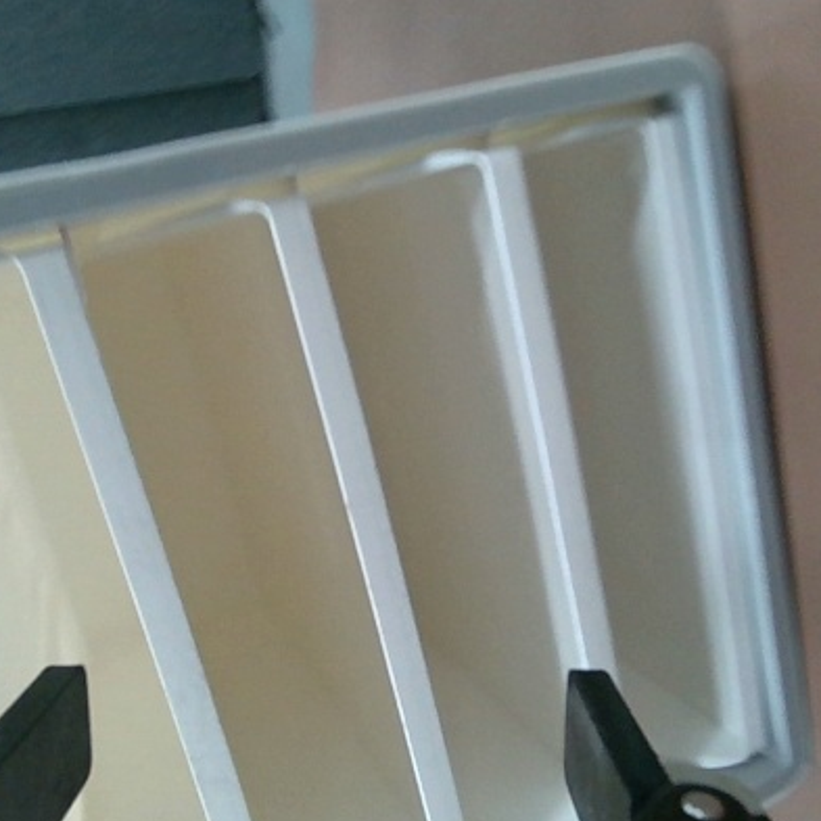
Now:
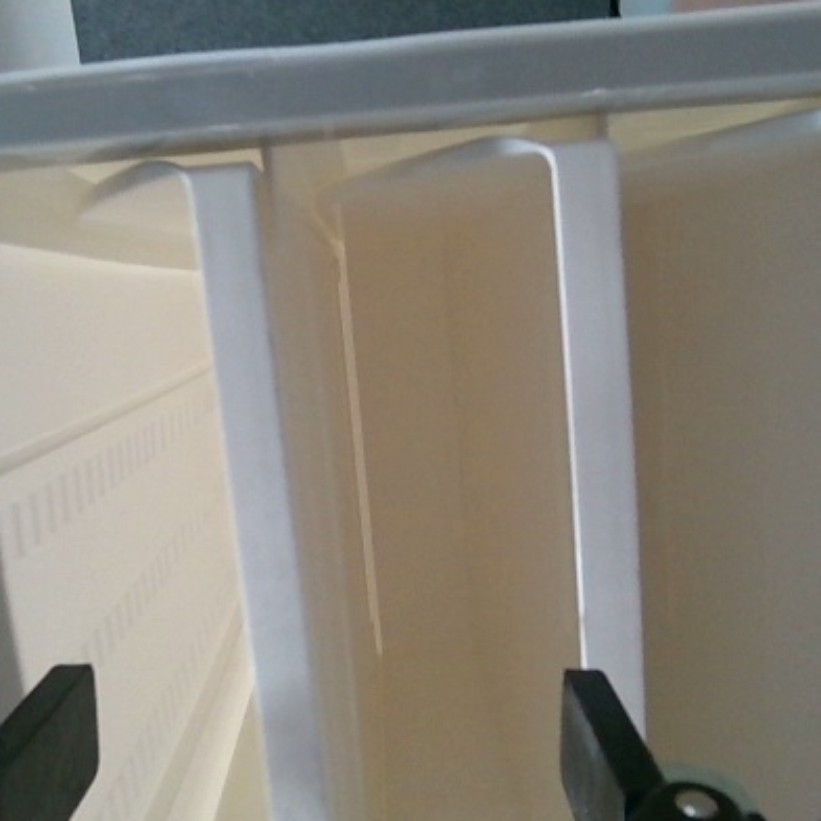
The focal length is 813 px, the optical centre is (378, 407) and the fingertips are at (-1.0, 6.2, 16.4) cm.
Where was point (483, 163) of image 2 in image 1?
[221, 220]
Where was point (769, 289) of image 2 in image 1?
[421, 271]
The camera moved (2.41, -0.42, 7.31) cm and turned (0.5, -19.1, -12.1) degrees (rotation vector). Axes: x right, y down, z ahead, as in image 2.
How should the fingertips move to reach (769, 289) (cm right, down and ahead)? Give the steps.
Match in image 1: (421, 271)
Lens distortion: small, but there's too little parallax to triangulate reliably
Depth by eye ≈ 19.7 cm
Right of the camera = (x - centre x) · depth / focal length = (769 - 378) · 19.7 / 813 = 9.5 cm
Down from the camera = (y - centre y) · depth / focal length = (289 - 407) · 19.7 / 813 = -2.9 cm
Offset = (right, down, depth) - fingertips = (9.5, -2.9, 19.7) - (-1.0, 6.2, 16.4) = (10.5, -9.1, 3.3) cm
Between the fingers? no
